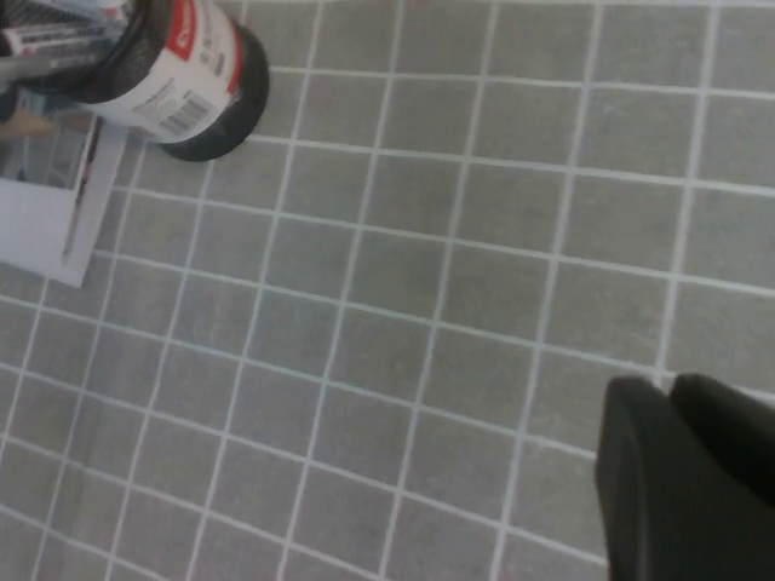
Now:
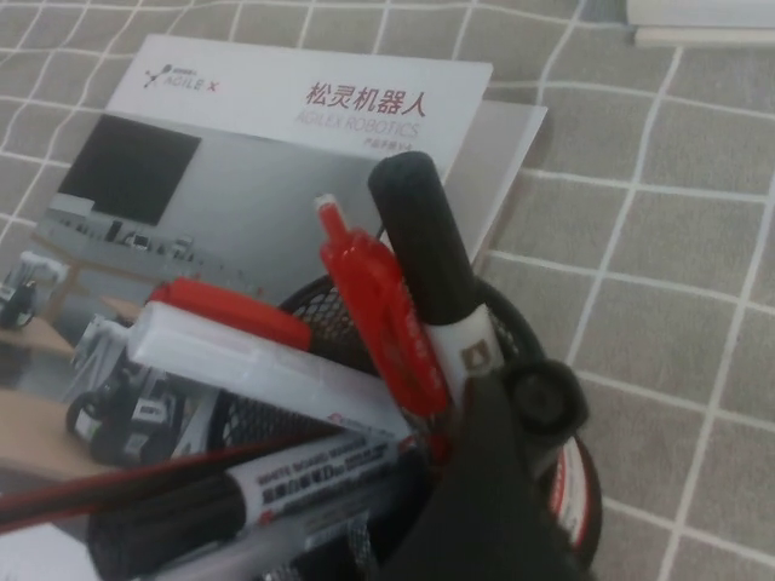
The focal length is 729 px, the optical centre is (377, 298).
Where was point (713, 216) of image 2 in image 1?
out of view
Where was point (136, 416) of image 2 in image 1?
out of view
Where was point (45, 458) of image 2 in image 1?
out of view
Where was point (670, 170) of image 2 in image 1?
out of view
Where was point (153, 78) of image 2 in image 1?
out of view
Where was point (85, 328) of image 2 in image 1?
out of view
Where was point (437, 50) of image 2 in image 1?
out of view
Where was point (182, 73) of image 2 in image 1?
out of view
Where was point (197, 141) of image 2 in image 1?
out of view
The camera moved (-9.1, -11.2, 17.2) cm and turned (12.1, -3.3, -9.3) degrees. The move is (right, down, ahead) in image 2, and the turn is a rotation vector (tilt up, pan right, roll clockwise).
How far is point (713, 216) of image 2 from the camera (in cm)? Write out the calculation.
Match in image 1: out of view, so can't triangulate
Depth by eye ≈ 27.1 cm
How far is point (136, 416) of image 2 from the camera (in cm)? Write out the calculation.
Match in image 1: out of view, so can't triangulate
Depth by eye ≈ 31.2 cm
